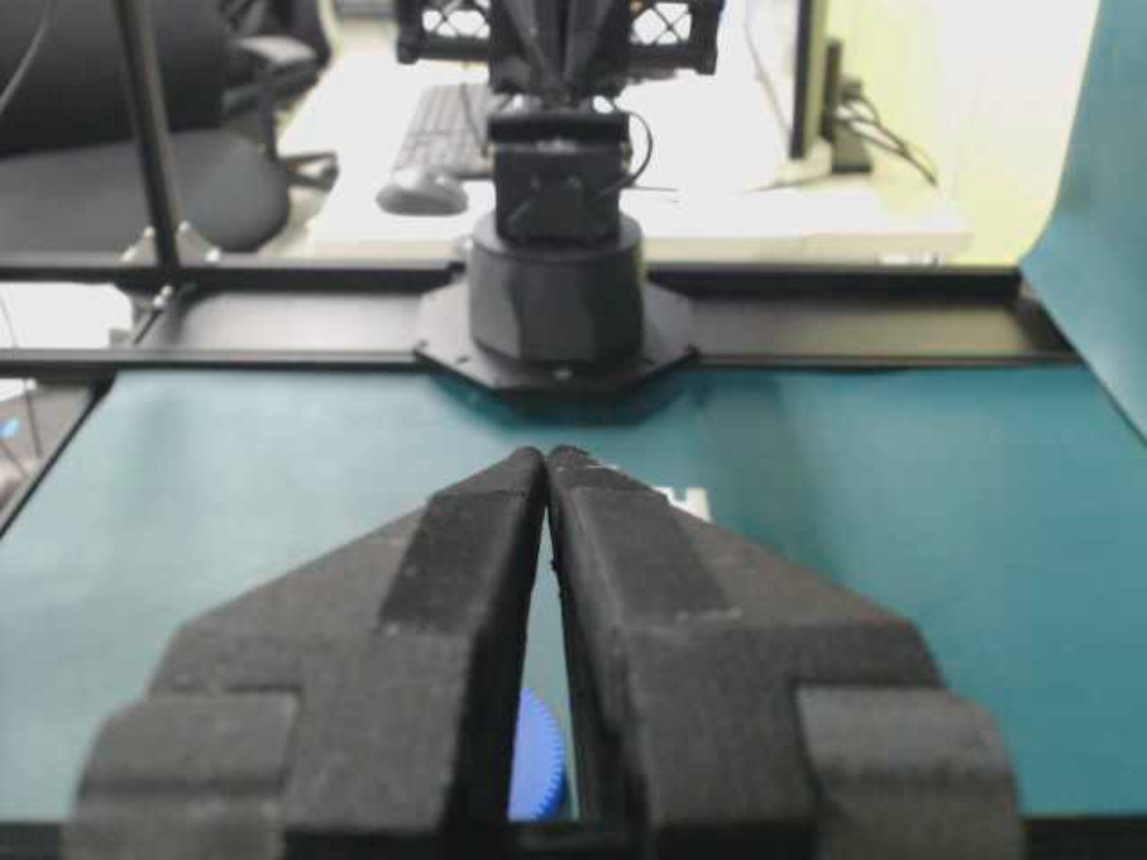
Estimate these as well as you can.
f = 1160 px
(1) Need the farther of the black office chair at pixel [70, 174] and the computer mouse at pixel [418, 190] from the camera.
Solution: the black office chair
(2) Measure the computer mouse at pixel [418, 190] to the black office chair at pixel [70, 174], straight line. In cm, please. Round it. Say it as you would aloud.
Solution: eighty-two centimetres
